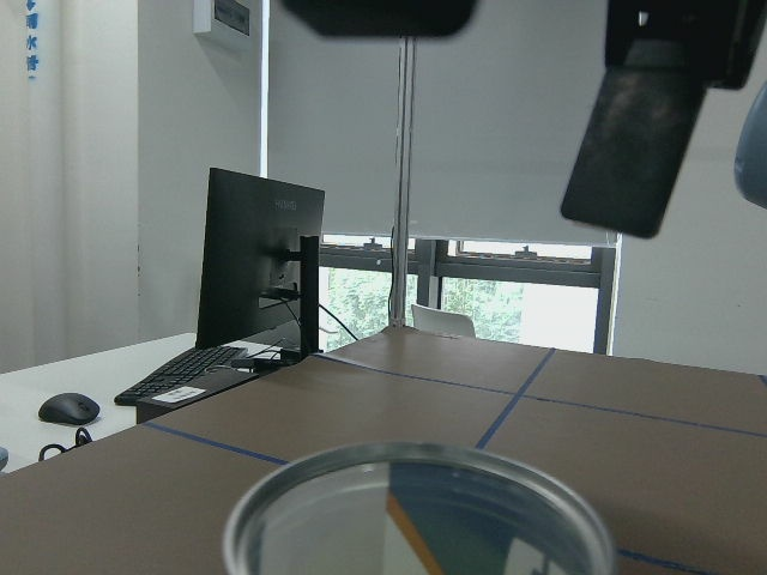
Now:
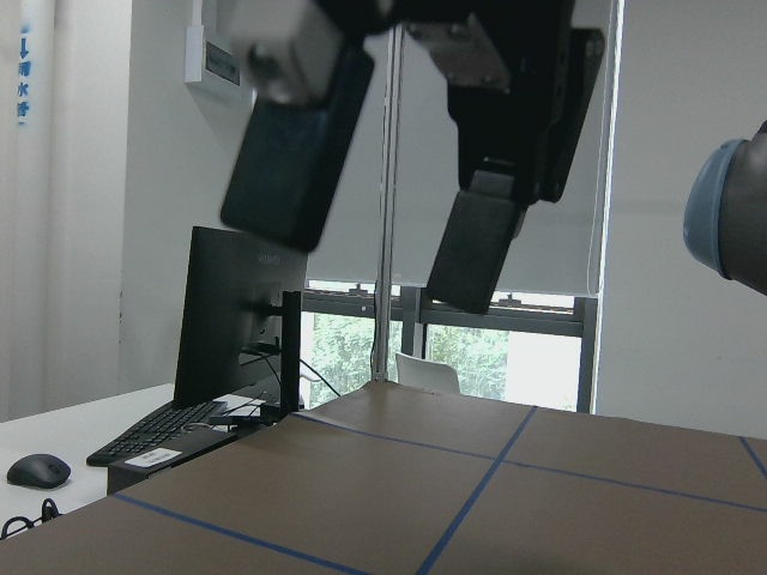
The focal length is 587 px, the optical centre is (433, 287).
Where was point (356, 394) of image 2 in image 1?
[375, 338]
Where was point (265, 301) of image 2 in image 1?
[283, 246]
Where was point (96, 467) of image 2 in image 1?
[124, 406]
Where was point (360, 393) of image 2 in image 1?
[378, 337]
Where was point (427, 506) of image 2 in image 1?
[449, 434]
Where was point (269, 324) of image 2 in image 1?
[287, 269]
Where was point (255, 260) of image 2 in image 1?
[272, 204]
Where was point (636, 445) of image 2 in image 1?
[655, 382]
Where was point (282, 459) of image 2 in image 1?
[305, 393]
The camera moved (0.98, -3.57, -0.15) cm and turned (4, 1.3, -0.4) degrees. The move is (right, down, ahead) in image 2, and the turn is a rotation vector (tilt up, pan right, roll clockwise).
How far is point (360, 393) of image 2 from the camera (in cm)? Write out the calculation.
Same point in image 1: (378, 337)
Lens distortion: small
Corrected for the turn = (378, 337) rotated by (-4, -1.3, 0.4) degrees = (364, 378)
Shift in y = 378 − 393 = -15 px
Pixels from centre = 378 − 287 = 91 px
Depth = (focal length × move down − pixels from centre × move ahead) / shift = (587 × (-3.57) − 91 × (-0.15)) / (-15) = (-2095.59 − (-13.65)) / (-15) = -2081.94 / (-15) = 138.8 cm
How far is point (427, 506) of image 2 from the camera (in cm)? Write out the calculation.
Same point in image 1: (449, 434)
Lens distortion: small
Corrected for the turn = (449, 434) rotated by (-4, -1.3, 0.4) degrees = (435, 478)
Shift in y = 478 − 506 = -28 px
Pixels from centre = 478 − 287 = 191 px
Depth = (focal length × move down − pixels from centre × move ahead) / shift = (587 × (-3.57) − 191 × (-0.15)) / (-28) = (-2095.59 − (-28.65)) / (-28) = -2066.94 / (-28) = 73.8 cm
